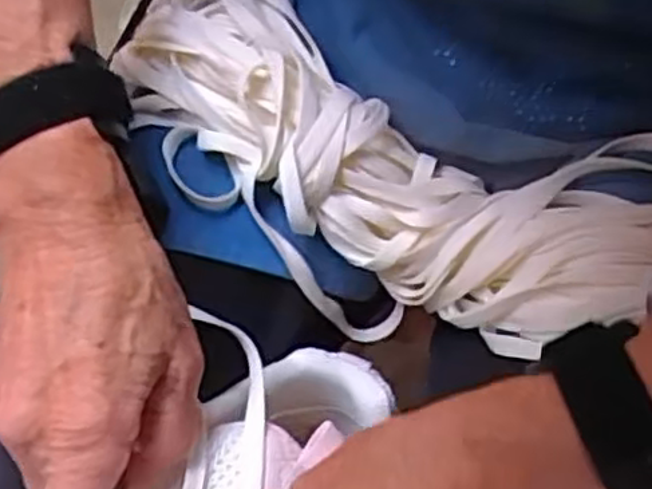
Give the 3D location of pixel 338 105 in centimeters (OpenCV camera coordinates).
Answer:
(0.5, -6.1, 37.1)

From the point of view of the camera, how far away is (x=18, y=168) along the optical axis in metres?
0.301

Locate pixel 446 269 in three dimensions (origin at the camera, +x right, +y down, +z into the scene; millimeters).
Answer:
(53, 11, 374)

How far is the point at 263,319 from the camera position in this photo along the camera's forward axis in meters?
0.400

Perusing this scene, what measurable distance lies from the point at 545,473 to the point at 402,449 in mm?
44

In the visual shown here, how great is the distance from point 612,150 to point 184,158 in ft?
0.629

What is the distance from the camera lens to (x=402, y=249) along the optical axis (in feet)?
1.251

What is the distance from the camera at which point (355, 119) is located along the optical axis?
371mm

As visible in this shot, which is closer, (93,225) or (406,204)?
(93,225)

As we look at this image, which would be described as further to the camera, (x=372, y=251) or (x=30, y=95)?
(x=372, y=251)

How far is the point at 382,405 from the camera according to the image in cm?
38.0

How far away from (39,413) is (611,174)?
0.248m

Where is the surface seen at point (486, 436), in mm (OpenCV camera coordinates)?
(46, 55, 245)

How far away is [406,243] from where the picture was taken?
38.1 cm

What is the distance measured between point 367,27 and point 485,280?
0.127 m

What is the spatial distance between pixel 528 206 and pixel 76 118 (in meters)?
0.188

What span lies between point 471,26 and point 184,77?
129 mm

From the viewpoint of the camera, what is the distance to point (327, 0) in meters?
0.394

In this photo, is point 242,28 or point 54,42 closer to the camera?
point 54,42

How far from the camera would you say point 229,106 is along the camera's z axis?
37.3 centimetres

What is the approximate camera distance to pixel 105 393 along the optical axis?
0.287 meters
